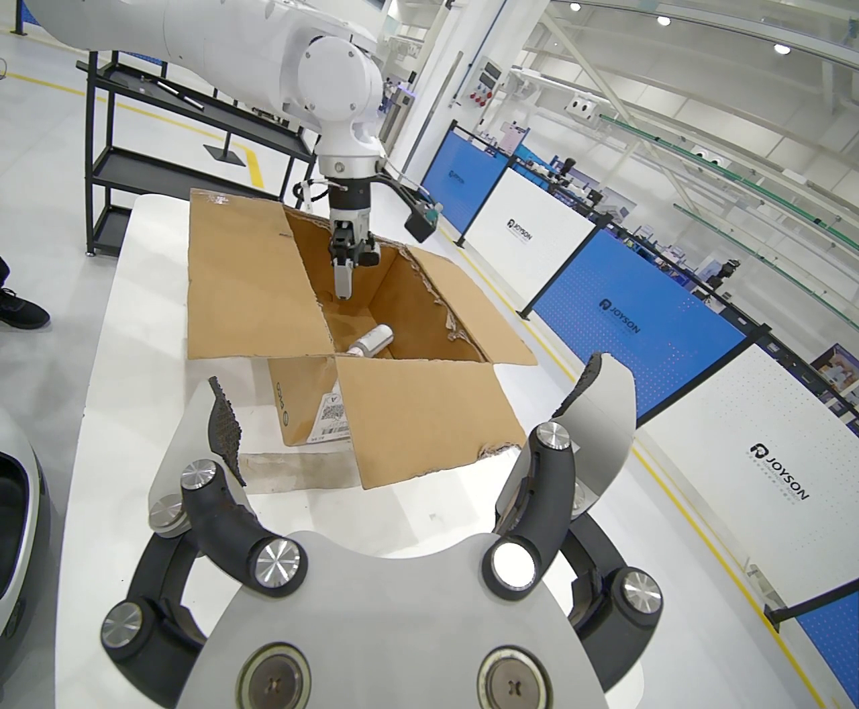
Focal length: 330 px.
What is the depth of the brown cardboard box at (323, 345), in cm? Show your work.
Physical size: about 34.4 cm
Edges: (188, 302), (509, 406)
Size in pixels = sqrt((509 - 188)^2 + (406 - 302)^2) = 337 px
Distance from the camera = focal length * physical size / size in pixels = 330 * 34.4 / 337 = 33.7 cm
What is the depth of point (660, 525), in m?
1.877
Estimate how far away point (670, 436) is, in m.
2.339
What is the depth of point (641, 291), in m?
2.578
